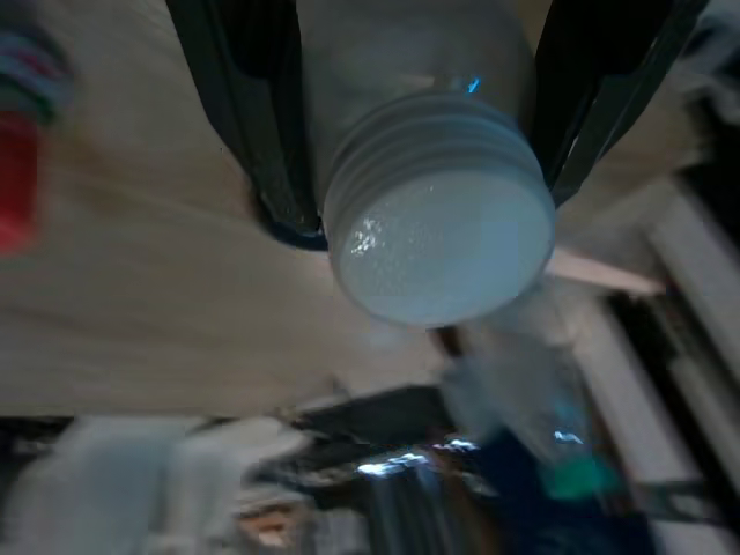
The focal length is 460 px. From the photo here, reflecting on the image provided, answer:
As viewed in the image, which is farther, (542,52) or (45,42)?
(45,42)

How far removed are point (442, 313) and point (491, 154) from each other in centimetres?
2.8

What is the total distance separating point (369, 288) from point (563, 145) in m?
0.04

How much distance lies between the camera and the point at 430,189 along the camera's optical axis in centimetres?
6.5

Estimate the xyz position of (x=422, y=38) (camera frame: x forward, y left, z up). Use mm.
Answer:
(71, -8, 39)

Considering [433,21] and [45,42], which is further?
[45,42]

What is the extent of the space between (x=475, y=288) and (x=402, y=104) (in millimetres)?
32

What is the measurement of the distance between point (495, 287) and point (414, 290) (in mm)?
13

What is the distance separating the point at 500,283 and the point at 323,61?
4.6 centimetres

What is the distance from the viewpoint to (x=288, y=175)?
0.07 m

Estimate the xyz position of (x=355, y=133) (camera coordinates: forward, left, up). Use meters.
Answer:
(0.076, 0.002, 0.026)

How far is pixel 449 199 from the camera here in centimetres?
6.5

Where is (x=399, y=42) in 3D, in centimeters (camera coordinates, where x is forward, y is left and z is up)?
(7.0, -0.5, 3.8)

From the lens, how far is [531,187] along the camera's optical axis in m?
0.07

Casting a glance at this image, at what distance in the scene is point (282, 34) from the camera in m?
0.06

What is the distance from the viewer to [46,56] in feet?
0.60

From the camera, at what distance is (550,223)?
0.07 meters

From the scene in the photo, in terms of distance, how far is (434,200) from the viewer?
0.212ft

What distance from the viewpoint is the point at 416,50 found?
0.07m
